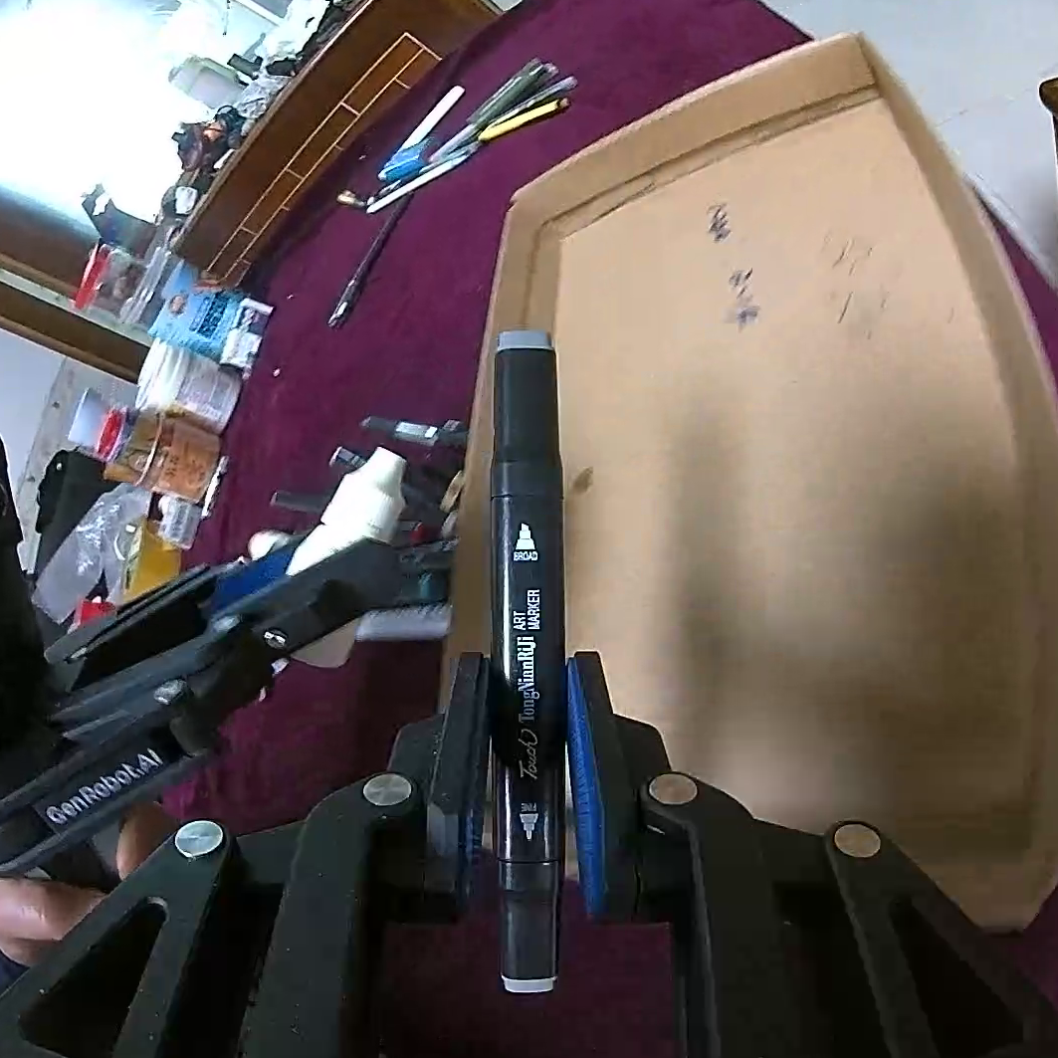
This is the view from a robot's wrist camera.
How distant is the cardboard box at pixel <825, 552> from the black art marker at pixel <527, 472>? Round it.

11 centimeters

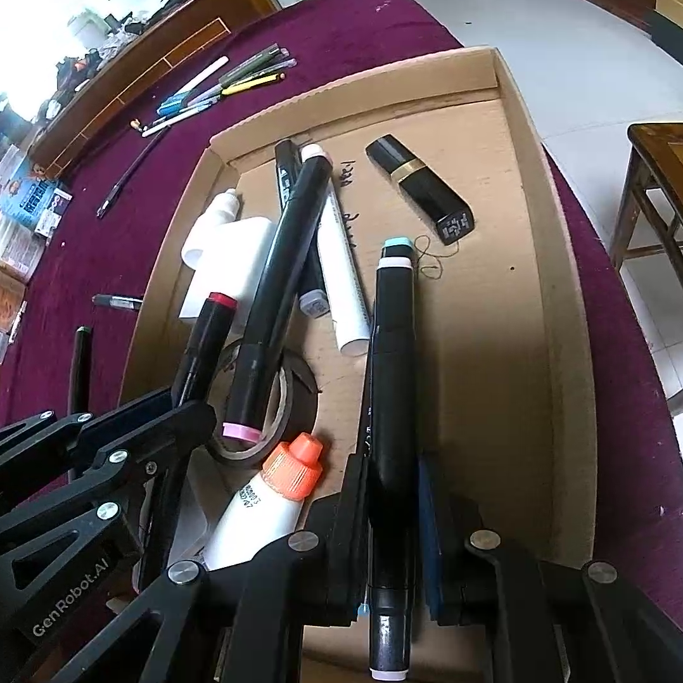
How distant is the orange cap at pixel <293, 470> from the cardboard box at pixel <504, 358>? Round it.

9 centimeters

